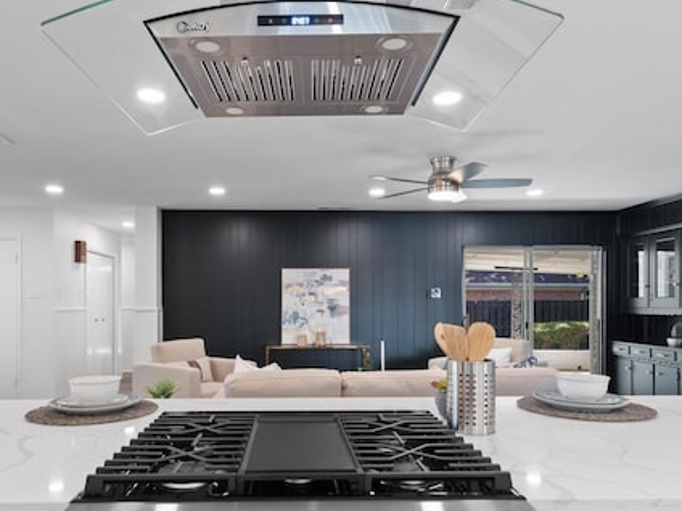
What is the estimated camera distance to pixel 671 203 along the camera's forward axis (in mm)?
5899

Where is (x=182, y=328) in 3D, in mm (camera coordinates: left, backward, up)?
(2031, -6357, -941)

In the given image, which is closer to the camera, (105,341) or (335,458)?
(335,458)

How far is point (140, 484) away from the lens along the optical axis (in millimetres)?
810

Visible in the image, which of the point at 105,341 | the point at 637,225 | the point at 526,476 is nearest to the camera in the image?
the point at 526,476

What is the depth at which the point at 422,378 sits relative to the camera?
3.09 m

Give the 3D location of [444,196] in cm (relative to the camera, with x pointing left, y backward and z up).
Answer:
(-77, -405, 43)

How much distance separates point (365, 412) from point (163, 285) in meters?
5.51

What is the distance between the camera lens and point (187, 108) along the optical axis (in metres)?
1.38

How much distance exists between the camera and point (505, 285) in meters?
6.78

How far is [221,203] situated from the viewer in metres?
5.99

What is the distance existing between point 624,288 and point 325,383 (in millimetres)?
5227

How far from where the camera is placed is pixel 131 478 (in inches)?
30.4

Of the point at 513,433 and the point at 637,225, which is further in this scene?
the point at 637,225

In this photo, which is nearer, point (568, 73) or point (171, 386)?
point (568, 73)

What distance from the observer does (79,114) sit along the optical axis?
9.92 ft

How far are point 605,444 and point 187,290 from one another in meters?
5.82

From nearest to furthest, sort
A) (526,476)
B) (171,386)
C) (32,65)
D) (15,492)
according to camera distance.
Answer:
(15,492) < (526,476) < (32,65) < (171,386)

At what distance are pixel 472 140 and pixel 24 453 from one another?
3.33 m

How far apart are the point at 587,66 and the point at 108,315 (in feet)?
24.6

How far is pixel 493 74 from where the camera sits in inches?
51.1

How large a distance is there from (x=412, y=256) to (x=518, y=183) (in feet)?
8.31

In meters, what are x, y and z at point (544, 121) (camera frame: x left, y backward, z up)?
(-1.22, -3.33, 0.80)
